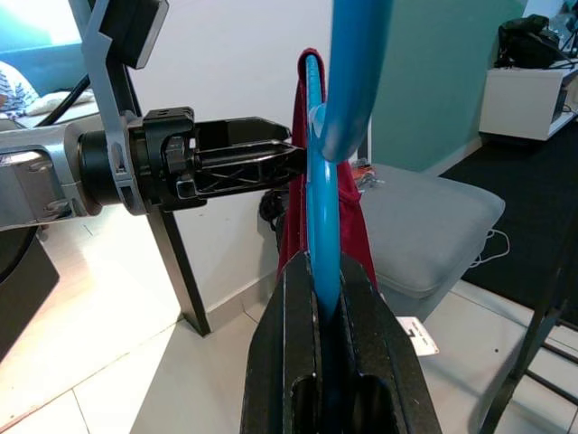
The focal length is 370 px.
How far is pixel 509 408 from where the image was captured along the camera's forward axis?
0.904 m

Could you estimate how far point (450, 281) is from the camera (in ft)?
3.119

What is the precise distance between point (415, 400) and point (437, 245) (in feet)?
3.075

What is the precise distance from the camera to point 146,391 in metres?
1.056

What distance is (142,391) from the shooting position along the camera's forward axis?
105.9 centimetres

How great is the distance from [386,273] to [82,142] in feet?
2.622

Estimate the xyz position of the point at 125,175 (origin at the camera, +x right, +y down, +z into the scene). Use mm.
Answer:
(-94, -19, 209)

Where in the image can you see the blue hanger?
[322, 207]

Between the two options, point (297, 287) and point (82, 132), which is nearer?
point (297, 287)

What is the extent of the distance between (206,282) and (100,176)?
3.123ft

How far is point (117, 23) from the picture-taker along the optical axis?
0.192 meters

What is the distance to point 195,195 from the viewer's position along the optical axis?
8.66 inches

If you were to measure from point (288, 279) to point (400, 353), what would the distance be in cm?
2.7

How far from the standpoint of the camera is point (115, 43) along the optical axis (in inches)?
7.73

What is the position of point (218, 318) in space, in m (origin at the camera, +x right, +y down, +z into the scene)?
(-0.232, 0.358, 1.185)

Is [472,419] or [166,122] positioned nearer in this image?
[166,122]

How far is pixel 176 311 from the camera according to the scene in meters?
1.302

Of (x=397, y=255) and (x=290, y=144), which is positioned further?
(x=397, y=255)
